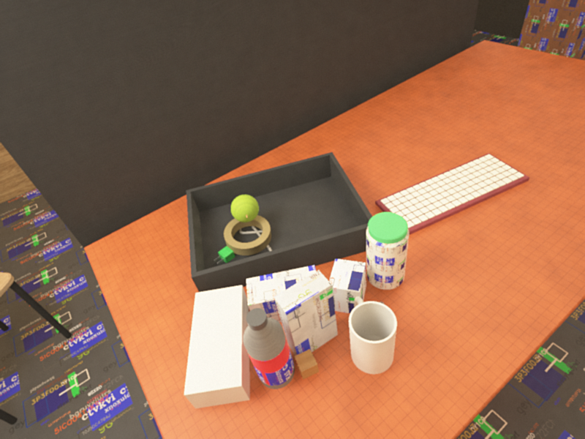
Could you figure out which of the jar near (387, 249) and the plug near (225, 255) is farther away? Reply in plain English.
For the jar near (387, 249) versus the plug near (225, 255), the deeper object is the plug.

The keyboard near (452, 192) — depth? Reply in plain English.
The keyboard near (452, 192) lies at roughly 0.905 m from the camera.

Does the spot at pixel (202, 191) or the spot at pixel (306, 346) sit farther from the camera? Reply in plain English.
In terms of distance to the camera, between the spot at pixel (202, 191) and the spot at pixel (306, 346) the larger belongs to the spot at pixel (202, 191).

